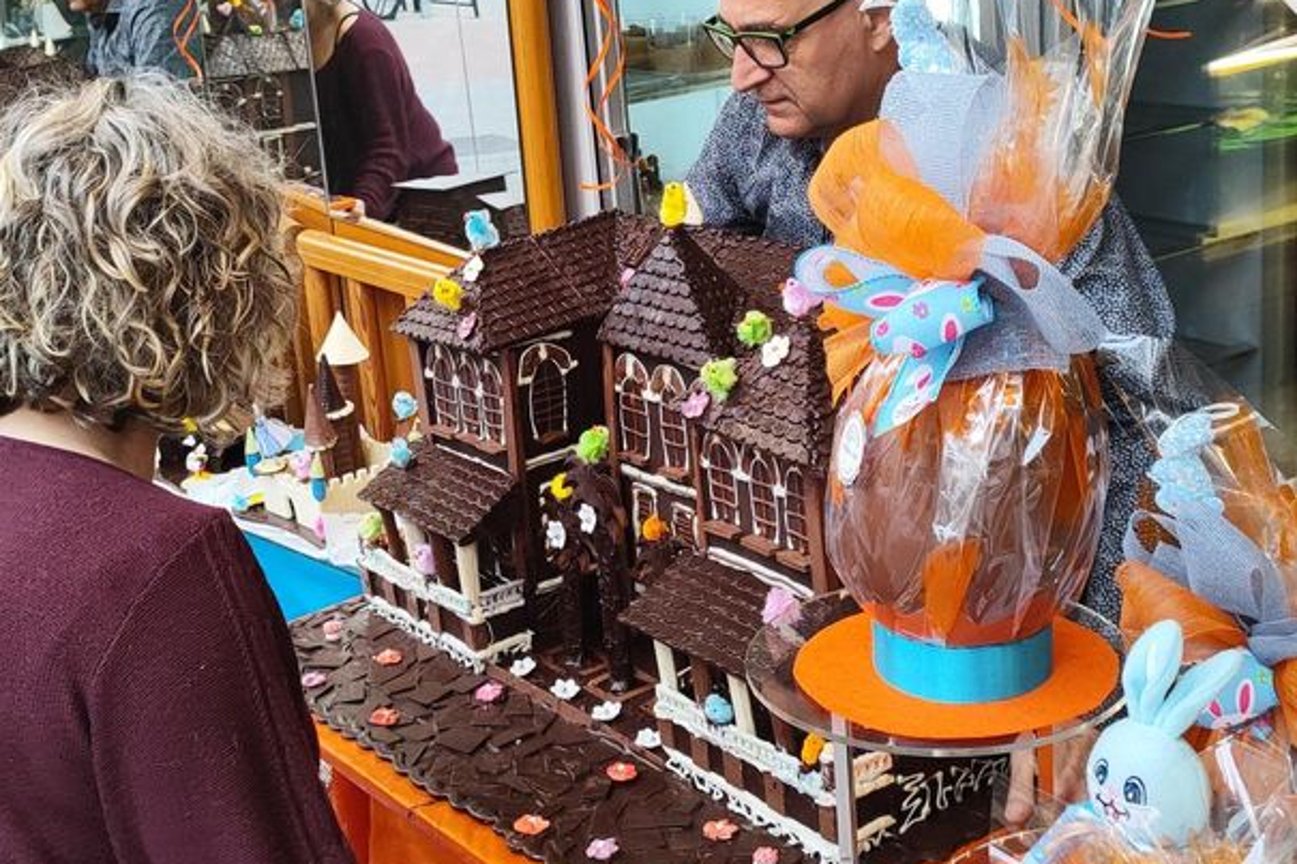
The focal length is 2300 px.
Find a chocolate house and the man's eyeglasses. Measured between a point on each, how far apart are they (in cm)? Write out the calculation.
Chocolate house: pixel (639, 502), depth ~ 194.7 cm
Man's eyeglasses: pixel (777, 37), depth ~ 203.9 cm
Offset in the image plane ~ 42.5 cm
Depth offset = 203.9 - 194.7 = 9.2 cm
Straight-line distance = sqrt(offset in the image plane**2 + depth offset**2) = sqrt(42.5**2 + 9.2**2) = 43.5 cm
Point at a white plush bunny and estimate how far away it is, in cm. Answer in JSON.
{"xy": [1158, 740], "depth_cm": 129.4}
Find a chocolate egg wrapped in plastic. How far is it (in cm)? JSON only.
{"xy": [980, 305], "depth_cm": 141.4}
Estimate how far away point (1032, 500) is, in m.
1.447
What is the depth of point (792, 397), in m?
1.712
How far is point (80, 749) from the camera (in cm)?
142.8
